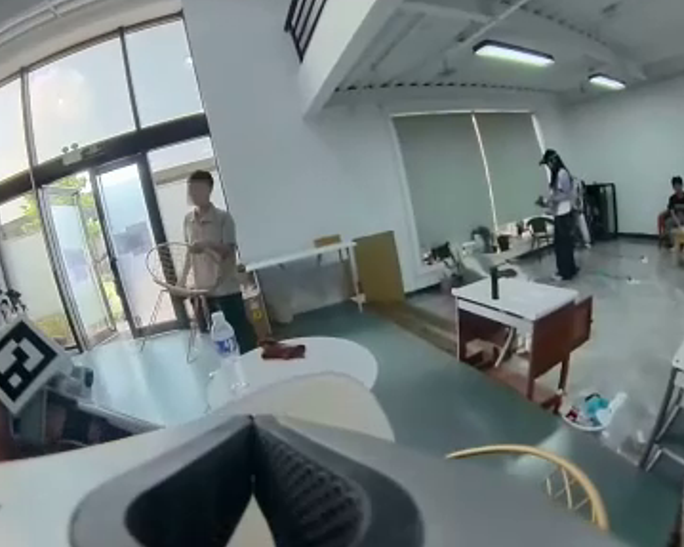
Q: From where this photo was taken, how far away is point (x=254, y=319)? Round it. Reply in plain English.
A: Looks like 2.7 m.
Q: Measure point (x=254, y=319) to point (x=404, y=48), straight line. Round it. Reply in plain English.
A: The distance is about 3.1 m.
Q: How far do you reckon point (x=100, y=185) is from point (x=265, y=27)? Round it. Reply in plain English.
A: Just about 3.0 m.
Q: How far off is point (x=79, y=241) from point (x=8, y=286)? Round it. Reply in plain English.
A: Estimated: 1.3 m.
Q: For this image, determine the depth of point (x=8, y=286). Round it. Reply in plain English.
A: Maybe 2.2 m.
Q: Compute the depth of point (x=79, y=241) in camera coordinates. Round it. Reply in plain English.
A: Roughly 2.6 m from the viewpoint.
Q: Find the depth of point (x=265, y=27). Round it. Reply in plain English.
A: Roughly 2.9 m from the viewpoint.
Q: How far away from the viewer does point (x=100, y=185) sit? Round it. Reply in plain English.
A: I'd say 2.6 m.
